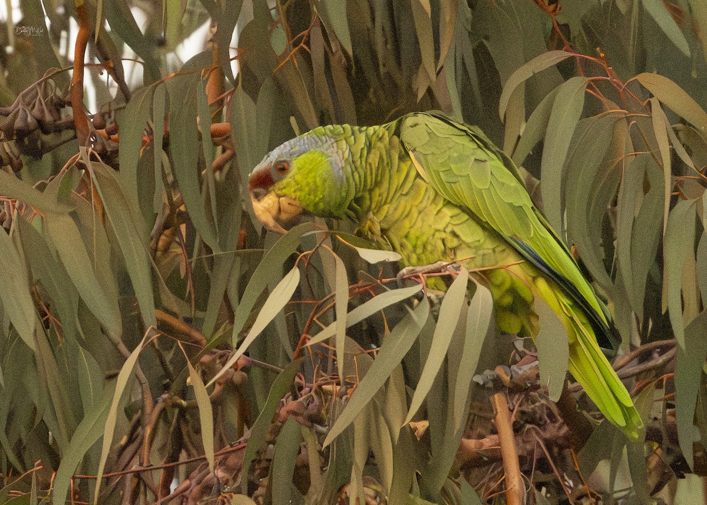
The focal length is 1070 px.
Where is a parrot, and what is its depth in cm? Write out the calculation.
Location: (449, 221)
Endpoints: (304, 134), (641, 422)
Size in the image = sqrt((641 - 304)^2 + (422 - 134)^2) = 443 px
Physical size ≈ 26.3 cm
Depth = focal length * physical size / size in the image = 1070 * 26.3 / 443 = 63.5 cm
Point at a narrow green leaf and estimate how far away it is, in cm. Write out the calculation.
Location: (188, 154)
Endpoints: (177, 77), (215, 251)
Size in the image = sqrt((215 - 177)^2 + (251 - 77)^2) = 178 px
Physical size ≈ 10.7 cm
Depth = focal length * physical size / size in the image = 1070 * 10.7 / 178 = 64.3 cm
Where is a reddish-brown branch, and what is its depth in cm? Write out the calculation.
Location: (79, 76)
Endpoints: (79, 144), (82, 4)
Size in the image = sqrt((82 - 79)^2 + (144 - 4)^2) = 140 px
Physical size ≈ 8.6 cm
Depth = focal length * physical size / size in the image = 1070 * 8.6 / 140 = 65.7 cm
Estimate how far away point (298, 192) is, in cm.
63.9
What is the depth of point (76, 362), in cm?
62.1
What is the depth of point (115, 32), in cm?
67.2
